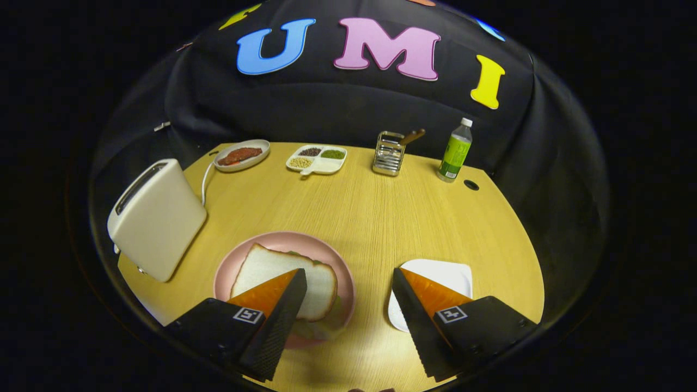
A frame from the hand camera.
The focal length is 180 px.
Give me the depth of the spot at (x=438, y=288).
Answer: 10.3 cm
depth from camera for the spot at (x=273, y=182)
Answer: 42.0 cm
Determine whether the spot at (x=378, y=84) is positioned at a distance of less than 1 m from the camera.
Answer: yes
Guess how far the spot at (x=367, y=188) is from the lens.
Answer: 42.2 cm
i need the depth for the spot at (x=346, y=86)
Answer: 47.4 cm
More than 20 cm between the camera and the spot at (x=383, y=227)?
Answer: yes
